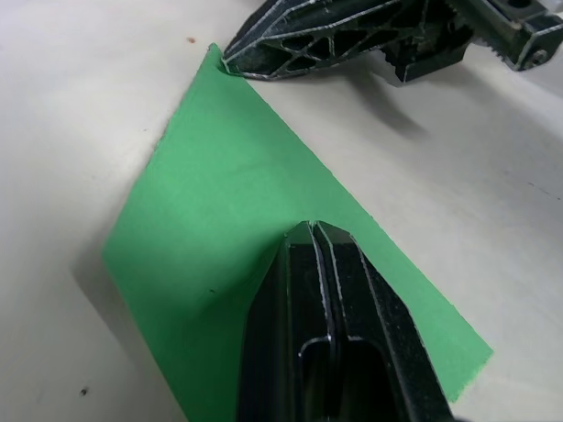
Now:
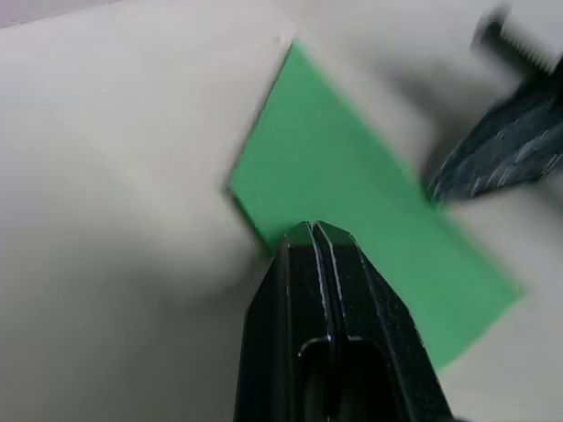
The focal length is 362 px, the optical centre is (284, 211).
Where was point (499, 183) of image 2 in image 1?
moved
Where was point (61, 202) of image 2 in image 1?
out of view
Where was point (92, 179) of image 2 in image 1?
out of view
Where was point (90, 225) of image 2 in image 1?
out of view
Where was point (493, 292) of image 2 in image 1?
[451, 338]
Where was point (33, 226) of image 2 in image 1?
out of view
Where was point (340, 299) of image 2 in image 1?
on the gripper
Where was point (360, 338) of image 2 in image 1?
on the gripper
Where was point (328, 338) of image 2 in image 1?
on the gripper
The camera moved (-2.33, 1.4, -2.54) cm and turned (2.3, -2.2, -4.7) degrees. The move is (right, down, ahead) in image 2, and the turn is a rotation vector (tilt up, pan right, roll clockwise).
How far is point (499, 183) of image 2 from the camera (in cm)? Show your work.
In image 1: it moved, so can't triangulate
Depth ≈ 12.9 cm
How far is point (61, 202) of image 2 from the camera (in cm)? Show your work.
In image 1: out of view, so can't triangulate
Depth ≈ 9.8 cm
